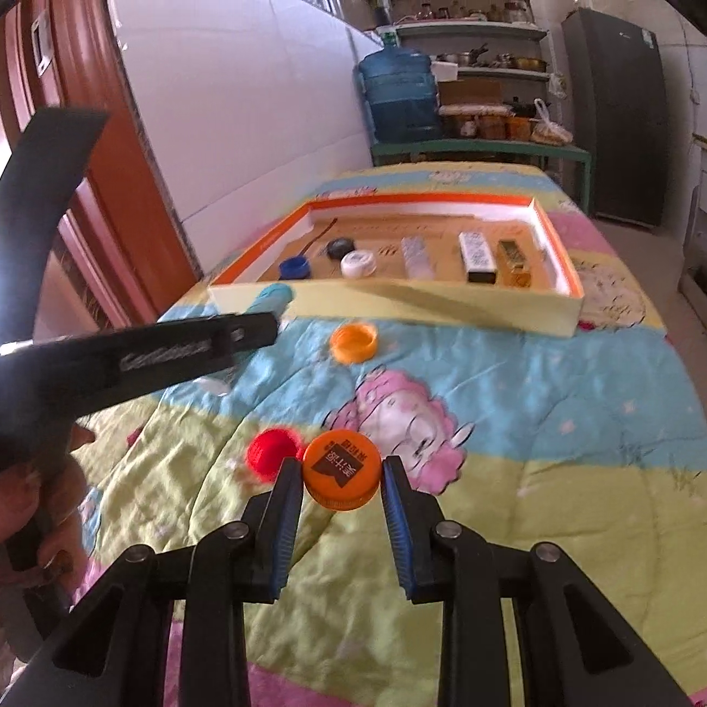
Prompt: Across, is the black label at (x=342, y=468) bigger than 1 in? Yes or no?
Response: No

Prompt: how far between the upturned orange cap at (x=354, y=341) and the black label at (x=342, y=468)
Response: 4.6 in or so.

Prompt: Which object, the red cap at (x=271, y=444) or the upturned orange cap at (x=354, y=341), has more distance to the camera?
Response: The upturned orange cap is further away.

